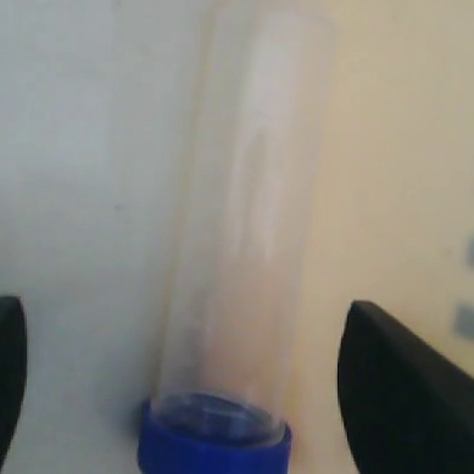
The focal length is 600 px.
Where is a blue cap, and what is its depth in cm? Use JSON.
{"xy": [216, 459], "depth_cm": 11.4}
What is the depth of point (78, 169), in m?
0.123
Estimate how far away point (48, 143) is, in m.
0.119
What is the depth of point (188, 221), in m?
0.135
